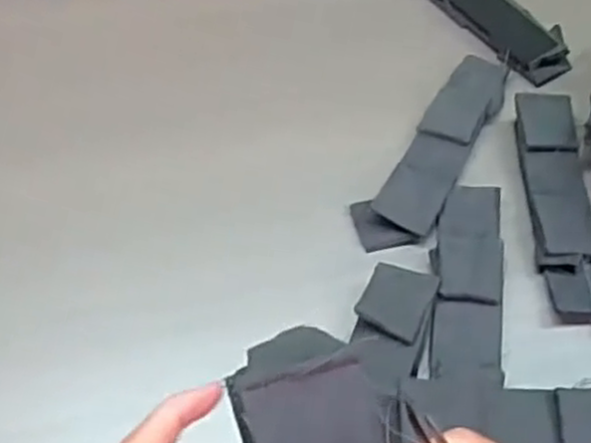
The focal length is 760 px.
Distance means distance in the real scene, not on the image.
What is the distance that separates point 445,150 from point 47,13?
372mm

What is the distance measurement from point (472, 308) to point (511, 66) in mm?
247

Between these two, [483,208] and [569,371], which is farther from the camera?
[483,208]

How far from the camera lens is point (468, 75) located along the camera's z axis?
2.058 feet

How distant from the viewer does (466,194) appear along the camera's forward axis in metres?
0.56

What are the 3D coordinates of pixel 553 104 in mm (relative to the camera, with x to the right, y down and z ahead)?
(207, -95, 590)

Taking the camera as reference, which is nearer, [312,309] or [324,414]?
[324,414]

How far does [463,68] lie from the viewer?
25.09 inches

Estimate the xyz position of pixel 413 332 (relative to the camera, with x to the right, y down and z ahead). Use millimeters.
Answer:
(76, 72, 484)

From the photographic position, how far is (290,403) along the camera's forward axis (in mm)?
288

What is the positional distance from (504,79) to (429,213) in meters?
0.16

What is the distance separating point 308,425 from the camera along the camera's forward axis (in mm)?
288

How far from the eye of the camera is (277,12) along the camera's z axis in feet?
2.34

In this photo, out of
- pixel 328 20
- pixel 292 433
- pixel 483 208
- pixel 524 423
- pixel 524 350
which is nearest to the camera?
pixel 292 433

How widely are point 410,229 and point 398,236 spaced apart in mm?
10

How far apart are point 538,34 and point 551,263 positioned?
9.42 inches

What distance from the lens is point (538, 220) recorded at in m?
0.54

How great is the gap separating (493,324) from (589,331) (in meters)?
0.07

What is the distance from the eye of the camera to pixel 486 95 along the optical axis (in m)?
0.61

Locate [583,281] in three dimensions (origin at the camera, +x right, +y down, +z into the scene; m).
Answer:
(0.198, 0.041, 0.505)

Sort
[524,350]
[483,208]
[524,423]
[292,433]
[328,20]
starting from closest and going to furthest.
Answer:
[292,433]
[524,423]
[524,350]
[483,208]
[328,20]

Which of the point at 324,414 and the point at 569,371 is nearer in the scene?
the point at 324,414

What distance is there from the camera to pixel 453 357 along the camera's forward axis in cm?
47.5
